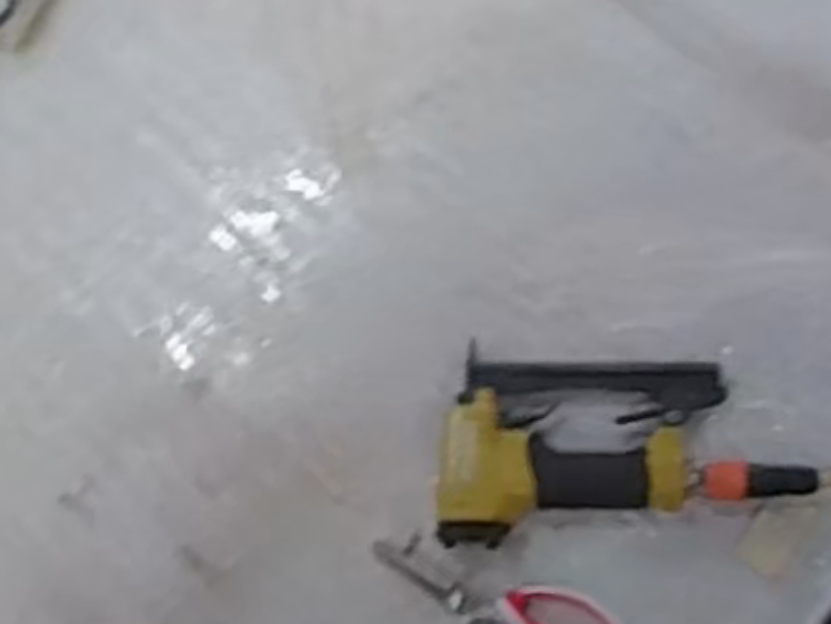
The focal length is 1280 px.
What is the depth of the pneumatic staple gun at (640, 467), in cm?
87.6
